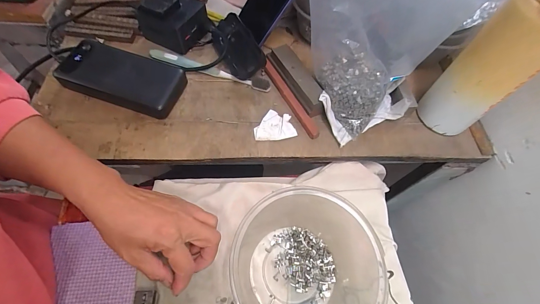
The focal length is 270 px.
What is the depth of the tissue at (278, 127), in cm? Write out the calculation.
Endpoints: (253, 131), (296, 131)
Real span ≈ 5.7 cm
Span in the image = 296 - 253 = 43 px
Distance = focal length × real span / span in the image = 270 × 5.7 / 43 = 35.8 cm
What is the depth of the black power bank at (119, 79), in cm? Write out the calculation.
Endpoints: (64, 58), (180, 97)
Real span ≈ 16.2 cm
Span in the image = √((180 - 64)² + (97 - 58)²) = 122 px
Distance = focal length × real span / span in the image = 270 × 16.2 / 122 = 35.9 cm
